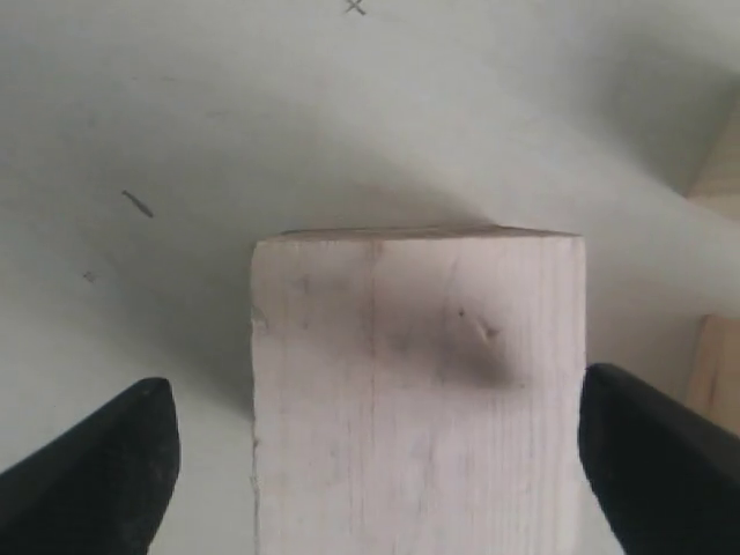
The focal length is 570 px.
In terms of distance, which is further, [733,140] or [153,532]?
[733,140]

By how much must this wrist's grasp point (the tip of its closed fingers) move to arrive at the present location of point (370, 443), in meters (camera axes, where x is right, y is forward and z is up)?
(-0.001, 0.016, -0.011)

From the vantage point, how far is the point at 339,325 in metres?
0.134

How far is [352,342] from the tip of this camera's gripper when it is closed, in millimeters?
20

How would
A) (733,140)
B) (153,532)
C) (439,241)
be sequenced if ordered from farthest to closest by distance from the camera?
(733,140)
(439,241)
(153,532)

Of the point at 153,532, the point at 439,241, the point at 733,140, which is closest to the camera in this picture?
the point at 153,532

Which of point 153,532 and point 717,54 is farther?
point 717,54

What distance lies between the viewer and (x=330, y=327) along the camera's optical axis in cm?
13.4

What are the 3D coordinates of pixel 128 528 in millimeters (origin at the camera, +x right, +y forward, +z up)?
(-41, 99, -47)

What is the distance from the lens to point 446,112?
0.210 metres

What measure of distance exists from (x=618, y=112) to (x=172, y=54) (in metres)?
0.163

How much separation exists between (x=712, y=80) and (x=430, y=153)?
0.347 ft

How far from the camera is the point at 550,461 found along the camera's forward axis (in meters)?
0.137

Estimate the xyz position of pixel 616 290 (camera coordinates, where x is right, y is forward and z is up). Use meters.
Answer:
(0.093, 0.215, -0.013)

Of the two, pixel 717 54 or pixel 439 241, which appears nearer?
pixel 439 241

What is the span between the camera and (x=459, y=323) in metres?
0.134

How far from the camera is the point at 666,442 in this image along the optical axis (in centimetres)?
8.9

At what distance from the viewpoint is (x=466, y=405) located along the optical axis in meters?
0.136

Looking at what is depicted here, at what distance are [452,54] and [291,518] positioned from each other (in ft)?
0.528

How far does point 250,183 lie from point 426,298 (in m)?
0.102

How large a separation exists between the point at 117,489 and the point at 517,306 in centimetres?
9.0

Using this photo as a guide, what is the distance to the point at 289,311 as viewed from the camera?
5.25 inches

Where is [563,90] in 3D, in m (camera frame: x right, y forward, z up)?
(0.071, 0.209, 0.060)

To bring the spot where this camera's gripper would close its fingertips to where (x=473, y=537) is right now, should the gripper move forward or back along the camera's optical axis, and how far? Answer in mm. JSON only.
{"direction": "forward", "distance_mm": 19}

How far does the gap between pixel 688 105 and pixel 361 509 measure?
0.181 meters

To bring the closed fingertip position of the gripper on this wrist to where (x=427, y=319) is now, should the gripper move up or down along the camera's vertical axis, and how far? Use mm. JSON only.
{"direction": "up", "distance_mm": 19}

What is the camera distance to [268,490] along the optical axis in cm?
13.6
